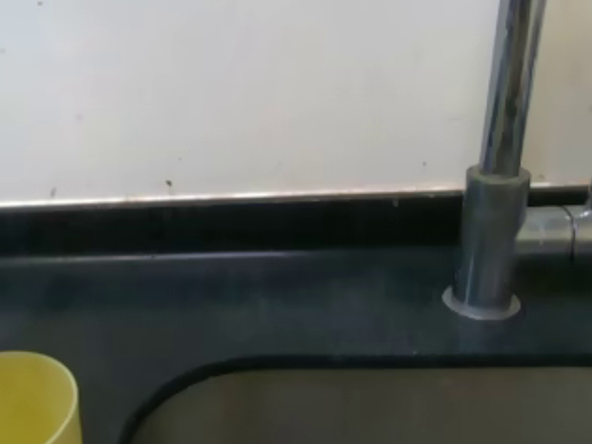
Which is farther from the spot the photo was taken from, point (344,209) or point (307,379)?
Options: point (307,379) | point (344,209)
point (344,209)
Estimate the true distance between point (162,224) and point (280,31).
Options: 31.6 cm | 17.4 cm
17.4 cm
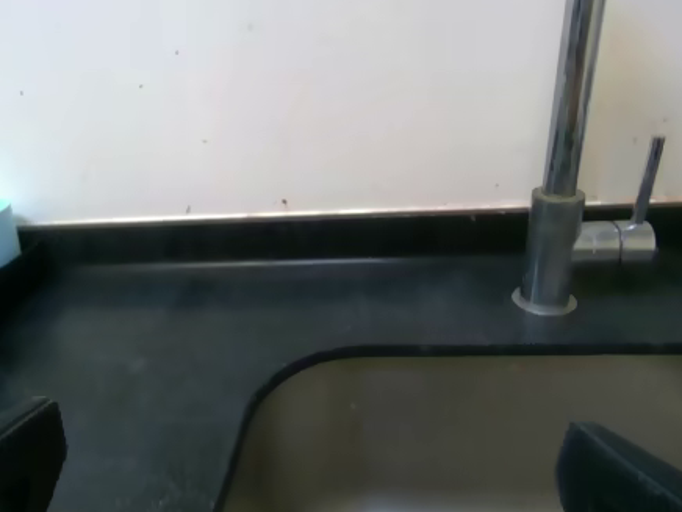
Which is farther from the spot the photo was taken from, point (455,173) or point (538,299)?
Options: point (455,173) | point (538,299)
point (455,173)
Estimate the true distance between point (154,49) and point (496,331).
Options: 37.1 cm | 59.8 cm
37.1 cm
